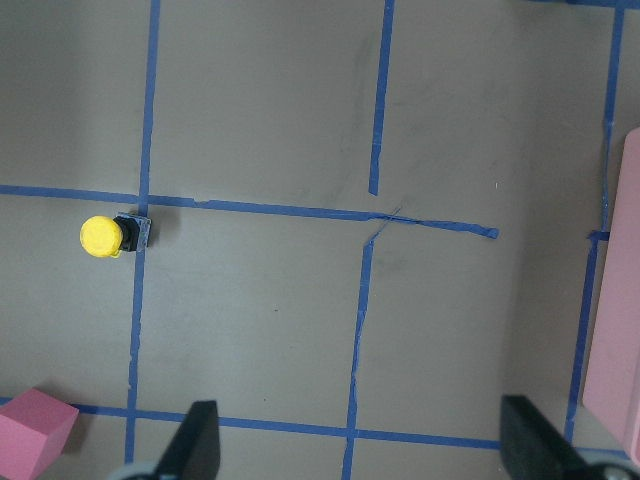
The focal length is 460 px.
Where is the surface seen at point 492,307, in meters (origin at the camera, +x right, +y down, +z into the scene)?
(0.183, 0.070, 0.495)

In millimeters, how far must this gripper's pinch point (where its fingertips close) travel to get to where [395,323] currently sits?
346

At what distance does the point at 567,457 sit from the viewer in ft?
0.362

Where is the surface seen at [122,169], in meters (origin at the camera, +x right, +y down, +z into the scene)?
(-0.211, -0.077, 0.493)

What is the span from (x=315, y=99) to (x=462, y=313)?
0.275 metres

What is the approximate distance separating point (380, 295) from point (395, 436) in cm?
15.7

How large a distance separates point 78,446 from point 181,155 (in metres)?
0.344

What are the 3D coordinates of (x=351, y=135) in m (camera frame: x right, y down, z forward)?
(0.032, -0.111, 0.486)

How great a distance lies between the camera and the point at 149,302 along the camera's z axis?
50.3 centimetres

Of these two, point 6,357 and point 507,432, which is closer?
point 507,432

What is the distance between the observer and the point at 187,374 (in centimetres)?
50.7

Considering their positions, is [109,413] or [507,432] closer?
[507,432]

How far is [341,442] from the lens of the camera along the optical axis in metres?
0.508

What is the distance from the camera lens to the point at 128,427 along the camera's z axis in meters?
0.513

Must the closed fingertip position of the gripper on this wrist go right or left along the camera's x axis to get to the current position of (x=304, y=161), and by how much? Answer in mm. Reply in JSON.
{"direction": "left", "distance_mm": 30}

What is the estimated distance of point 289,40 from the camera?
48.0 centimetres

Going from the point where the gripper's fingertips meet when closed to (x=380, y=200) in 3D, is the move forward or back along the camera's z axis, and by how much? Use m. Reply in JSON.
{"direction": "forward", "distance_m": 0.330}

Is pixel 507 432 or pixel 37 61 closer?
pixel 507 432

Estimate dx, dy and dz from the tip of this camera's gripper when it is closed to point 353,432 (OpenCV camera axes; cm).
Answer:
(2.3, 15.1, 34.7)

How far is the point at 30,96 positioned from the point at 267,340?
1.187 feet

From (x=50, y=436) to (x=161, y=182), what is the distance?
279 mm

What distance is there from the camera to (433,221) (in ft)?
1.609

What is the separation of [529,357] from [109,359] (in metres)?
0.456

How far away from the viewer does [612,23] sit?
0.472m

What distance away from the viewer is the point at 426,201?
489 millimetres
